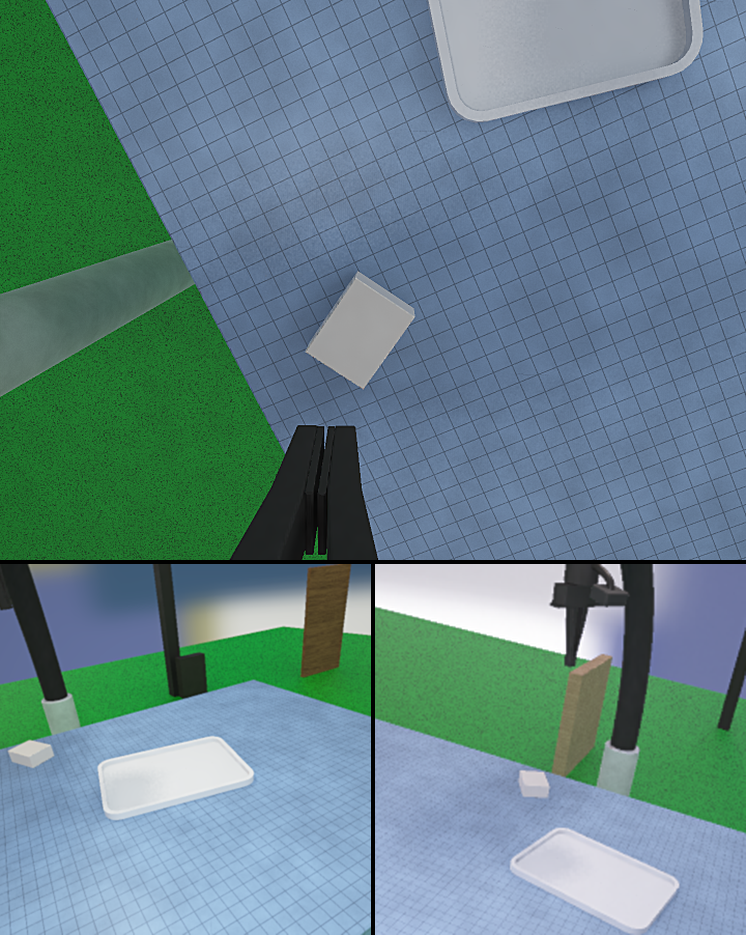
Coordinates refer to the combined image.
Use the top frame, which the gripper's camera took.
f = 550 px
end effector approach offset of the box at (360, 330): 10 in.
